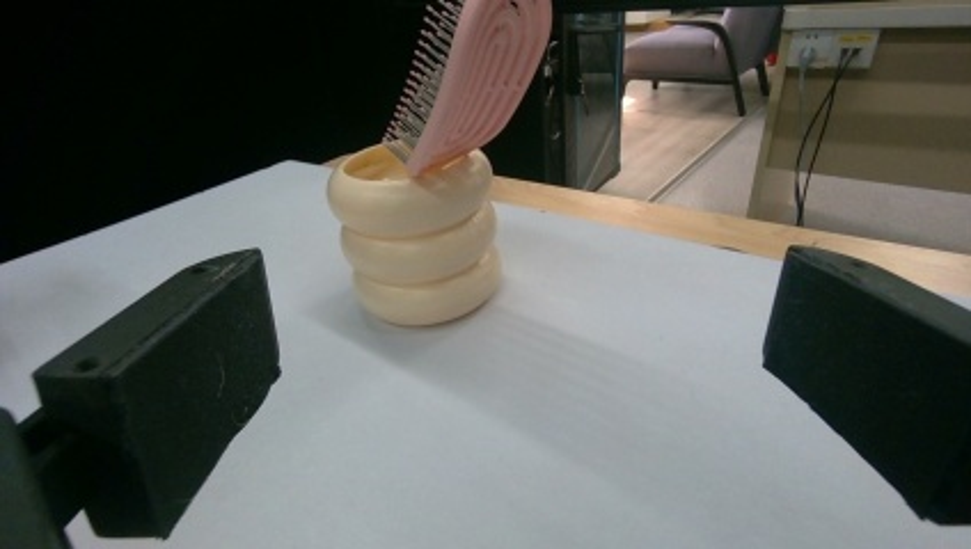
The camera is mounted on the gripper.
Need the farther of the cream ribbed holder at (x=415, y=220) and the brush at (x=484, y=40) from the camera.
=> I'd go with the cream ribbed holder.
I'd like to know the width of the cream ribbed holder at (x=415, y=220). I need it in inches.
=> Somewhere near 3.8 inches.
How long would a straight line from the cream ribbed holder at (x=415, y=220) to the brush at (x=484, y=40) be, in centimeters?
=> Just about 10.4 centimeters.
